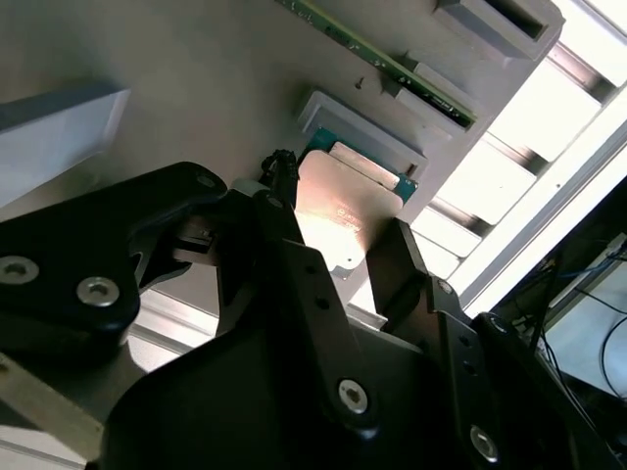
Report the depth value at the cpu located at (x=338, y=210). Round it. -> 15 cm
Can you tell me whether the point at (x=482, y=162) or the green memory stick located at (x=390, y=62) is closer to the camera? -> the green memory stick located at (x=390, y=62)
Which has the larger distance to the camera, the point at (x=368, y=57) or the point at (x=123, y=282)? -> the point at (x=368, y=57)
